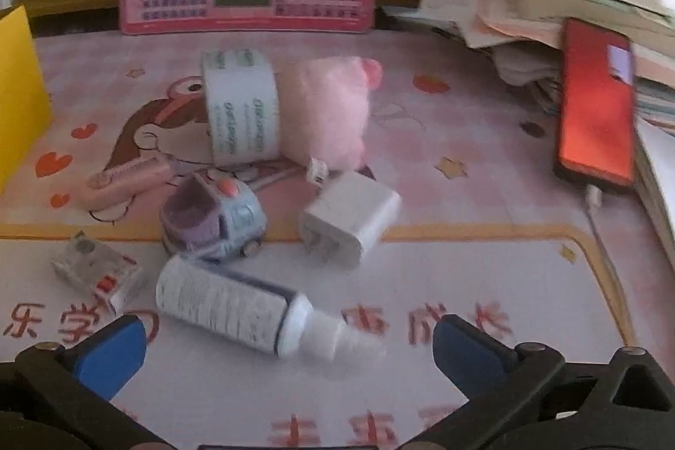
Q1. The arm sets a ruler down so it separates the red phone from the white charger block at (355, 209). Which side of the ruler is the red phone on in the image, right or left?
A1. Right.

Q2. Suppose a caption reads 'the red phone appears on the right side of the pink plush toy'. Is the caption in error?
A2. No.

